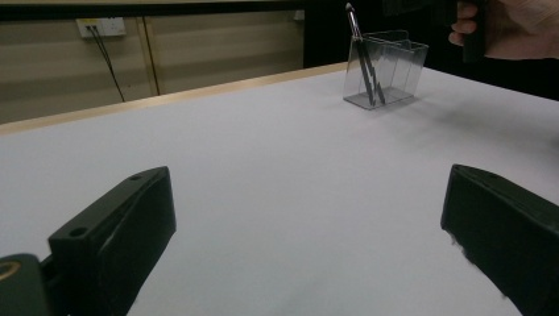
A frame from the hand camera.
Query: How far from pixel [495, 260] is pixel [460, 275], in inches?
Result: 6.1
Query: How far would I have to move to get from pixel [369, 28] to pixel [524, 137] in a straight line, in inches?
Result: 33.5
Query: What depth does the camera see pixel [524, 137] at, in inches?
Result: 15.2
